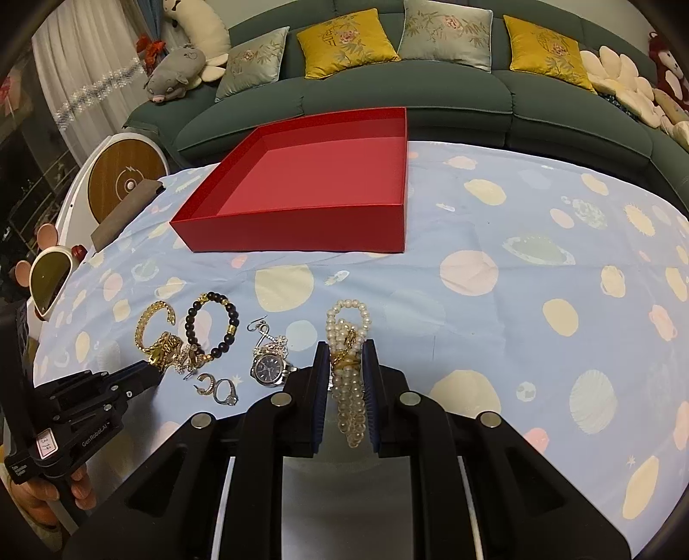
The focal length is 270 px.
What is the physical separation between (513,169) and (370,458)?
331 mm

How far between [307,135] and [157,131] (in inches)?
44.58

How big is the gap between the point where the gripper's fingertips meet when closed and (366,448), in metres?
0.062

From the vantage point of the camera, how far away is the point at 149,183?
1.514 feet

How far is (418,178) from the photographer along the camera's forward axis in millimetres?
272

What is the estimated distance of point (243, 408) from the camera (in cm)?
15.8

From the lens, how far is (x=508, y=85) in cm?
57.4

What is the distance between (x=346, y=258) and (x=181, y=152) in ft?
4.148

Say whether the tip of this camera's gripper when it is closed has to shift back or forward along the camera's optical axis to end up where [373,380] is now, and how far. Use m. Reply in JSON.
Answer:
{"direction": "back", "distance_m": 0.039}

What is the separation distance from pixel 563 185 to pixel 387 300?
10.90 inches

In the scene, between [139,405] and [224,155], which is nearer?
[139,405]

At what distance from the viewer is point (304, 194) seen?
0.964 ft

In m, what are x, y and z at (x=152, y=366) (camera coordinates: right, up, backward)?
(-0.166, -0.075, -0.175)

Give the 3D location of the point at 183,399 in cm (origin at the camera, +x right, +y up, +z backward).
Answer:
(-12.9, -9.6, -16.7)

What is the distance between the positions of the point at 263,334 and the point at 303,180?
8.14 inches

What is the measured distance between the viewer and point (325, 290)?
0.668 feet

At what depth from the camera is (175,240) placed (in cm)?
30.5

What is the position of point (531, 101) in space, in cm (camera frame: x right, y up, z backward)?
(58.1, 55.3, -52.6)

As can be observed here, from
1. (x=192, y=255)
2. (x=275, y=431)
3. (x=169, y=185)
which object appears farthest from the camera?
(x=169, y=185)

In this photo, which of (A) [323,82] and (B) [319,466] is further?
(A) [323,82]

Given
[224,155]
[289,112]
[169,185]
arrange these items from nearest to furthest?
[169,185], [289,112], [224,155]

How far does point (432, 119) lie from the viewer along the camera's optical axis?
685 millimetres

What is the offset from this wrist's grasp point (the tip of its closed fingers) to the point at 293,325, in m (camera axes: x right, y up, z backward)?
(-0.039, 0.003, -0.062)

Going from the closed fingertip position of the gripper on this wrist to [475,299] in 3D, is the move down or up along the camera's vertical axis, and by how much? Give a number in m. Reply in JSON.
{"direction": "up", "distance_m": 0.022}

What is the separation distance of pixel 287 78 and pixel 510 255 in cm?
138.3

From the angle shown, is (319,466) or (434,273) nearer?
(319,466)

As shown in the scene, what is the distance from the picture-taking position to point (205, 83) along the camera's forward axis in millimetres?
1022
